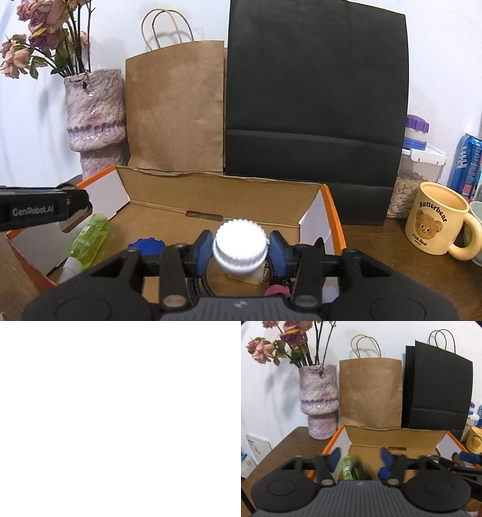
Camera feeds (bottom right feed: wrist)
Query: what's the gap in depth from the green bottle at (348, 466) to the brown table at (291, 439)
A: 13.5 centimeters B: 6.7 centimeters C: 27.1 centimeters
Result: A
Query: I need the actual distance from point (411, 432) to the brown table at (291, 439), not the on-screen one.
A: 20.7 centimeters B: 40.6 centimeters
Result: B
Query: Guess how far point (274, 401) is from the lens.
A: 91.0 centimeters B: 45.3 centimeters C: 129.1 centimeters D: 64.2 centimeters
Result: B
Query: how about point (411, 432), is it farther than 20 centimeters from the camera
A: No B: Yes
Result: B
